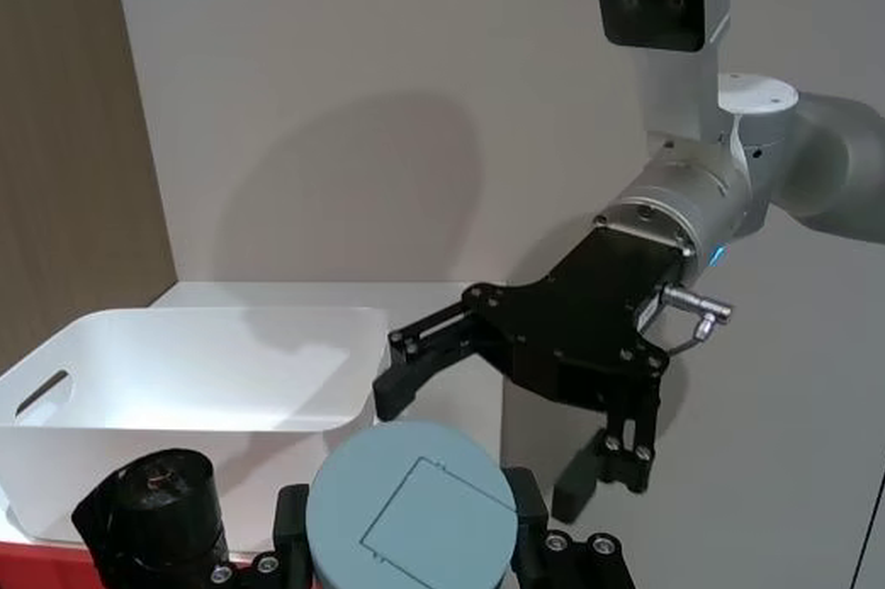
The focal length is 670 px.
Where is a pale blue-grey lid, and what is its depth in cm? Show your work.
Location: (408, 515)
Edges: (308, 536), (515, 524)
Apparent span = √((515 - 308)² + (536 - 524)²) = 207 px
Physical span ≈ 4.9 cm
Distance = focal length · physical span / apparent span = 670 · 4.9 / 207 = 15.9 cm
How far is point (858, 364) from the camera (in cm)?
91.5
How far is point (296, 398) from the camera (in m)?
0.646
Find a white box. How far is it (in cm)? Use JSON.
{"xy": [259, 387], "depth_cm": 64.4}
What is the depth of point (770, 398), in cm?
95.4
